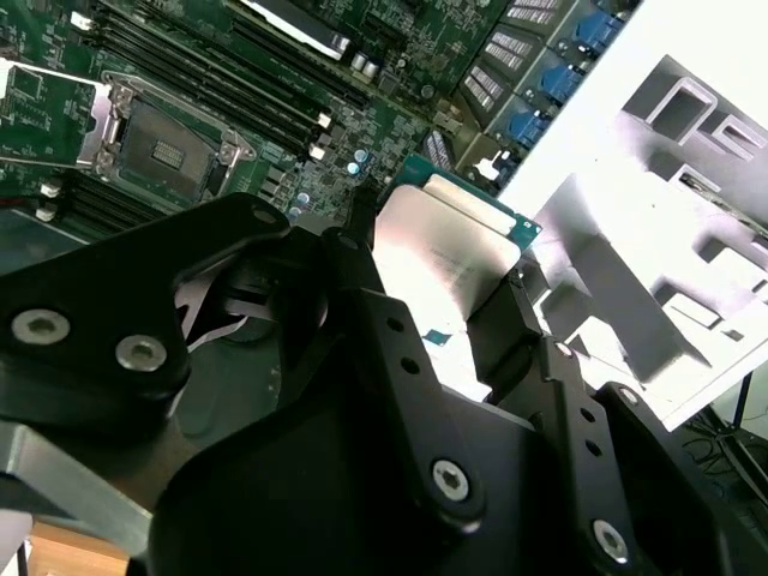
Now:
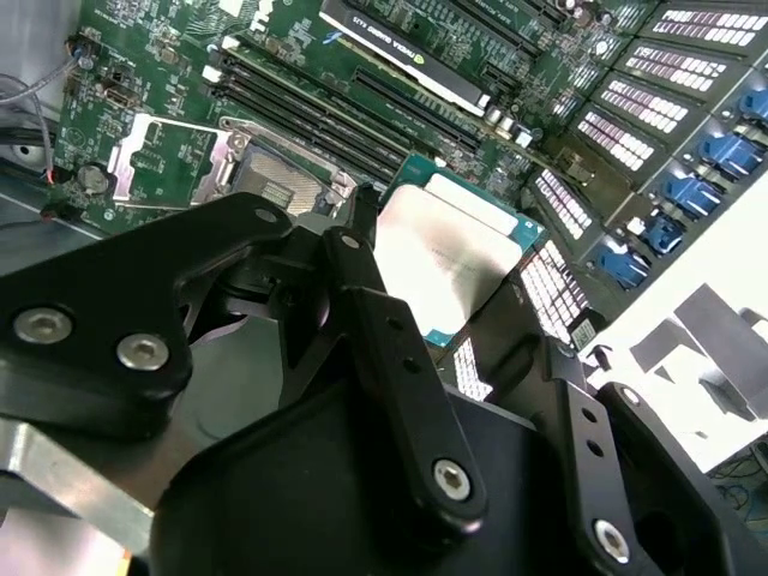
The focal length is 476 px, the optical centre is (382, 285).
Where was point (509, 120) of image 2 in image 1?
[371, 65]
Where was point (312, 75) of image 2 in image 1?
[191, 26]
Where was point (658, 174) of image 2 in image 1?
[502, 112]
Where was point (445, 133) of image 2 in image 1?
[332, 90]
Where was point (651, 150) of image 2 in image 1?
[501, 91]
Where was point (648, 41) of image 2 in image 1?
out of view
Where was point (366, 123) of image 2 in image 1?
[252, 78]
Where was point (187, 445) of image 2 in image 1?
on the gripper
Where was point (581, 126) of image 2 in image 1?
[467, 82]
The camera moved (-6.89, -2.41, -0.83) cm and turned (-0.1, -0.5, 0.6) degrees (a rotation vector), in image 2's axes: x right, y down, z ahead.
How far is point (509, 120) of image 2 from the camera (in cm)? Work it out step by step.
Same point in image 1: (371, 65)
Lens distortion: small
Corrected for the turn = (371, 65) rotated by (0.1, 0.5, -0.6) degrees = (373, 64)
Parallax in x = 373 − 509 = -136 px
Pixels from centre = 373 − 382 = -9 px
Depth = (focal length × move right − pixels from centre × move ahead) / parallax = (476 × (-6.89) − (-9) × (-0.83)) / (-136) = (-3279.64 − 7.47) / (-136) = -3287.11 / (-136) = 24.2 cm
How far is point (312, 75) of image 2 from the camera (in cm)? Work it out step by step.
Same point in image 1: (191, 26)
Lens distortion: small
Corrected for the turn = (191, 26) rotated by (0.1, 0.5, -0.6) degrees = (193, 28)
Parallax in x = 193 − 312 = -119 px
Pixels from centre = 193 − 382 = -189 px
Depth = (focal length × move right − pixels from centre × move ahead) / parallax = (476 × (-6.89) − (-189) × (-0.83)) / (-119) = (-3279.64 − 156.87) / (-119) = -3436.51 / (-119) = 28.9 cm
